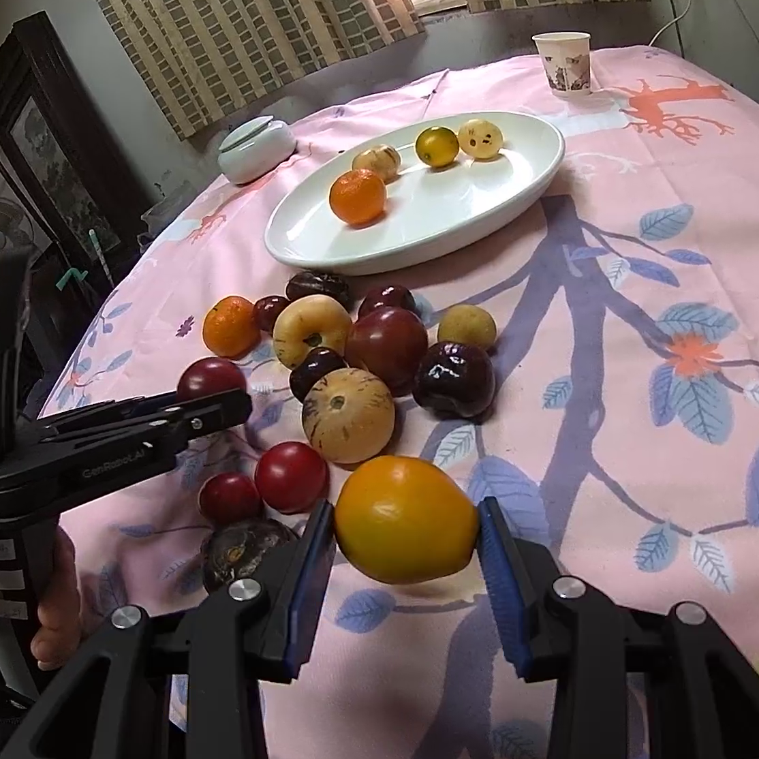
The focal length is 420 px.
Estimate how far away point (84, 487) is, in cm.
11.7
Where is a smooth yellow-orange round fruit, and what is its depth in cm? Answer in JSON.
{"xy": [406, 528], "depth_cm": 10.2}
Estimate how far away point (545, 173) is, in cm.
22.5
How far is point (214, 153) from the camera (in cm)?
126.1
